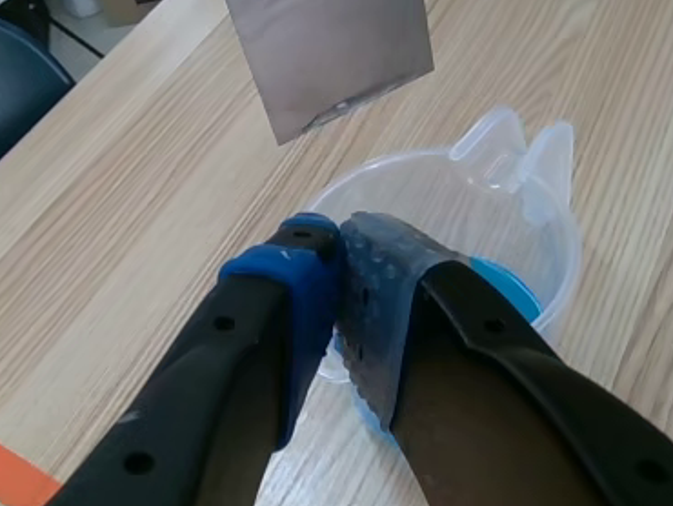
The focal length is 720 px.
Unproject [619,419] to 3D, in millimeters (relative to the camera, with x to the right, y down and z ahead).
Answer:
(29, 17, 75)

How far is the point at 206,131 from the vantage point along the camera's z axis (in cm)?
44.3

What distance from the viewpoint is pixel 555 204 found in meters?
0.238

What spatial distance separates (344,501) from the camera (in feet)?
0.897

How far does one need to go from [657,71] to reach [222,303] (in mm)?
370

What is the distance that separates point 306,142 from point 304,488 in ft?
0.684

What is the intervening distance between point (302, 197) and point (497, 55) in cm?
15.0

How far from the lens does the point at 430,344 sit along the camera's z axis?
0.099 m

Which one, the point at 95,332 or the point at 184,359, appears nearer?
the point at 184,359

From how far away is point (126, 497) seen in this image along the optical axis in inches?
2.45

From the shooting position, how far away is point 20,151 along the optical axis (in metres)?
0.471

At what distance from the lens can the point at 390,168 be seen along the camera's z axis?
0.261m

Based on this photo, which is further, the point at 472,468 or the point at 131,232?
the point at 131,232

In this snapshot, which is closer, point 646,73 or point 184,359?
point 184,359

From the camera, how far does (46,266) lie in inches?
15.42

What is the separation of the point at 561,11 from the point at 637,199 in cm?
16.3

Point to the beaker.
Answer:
[482, 242]

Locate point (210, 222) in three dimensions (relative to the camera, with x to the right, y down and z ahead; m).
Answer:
(-0.070, -0.016, 0.390)
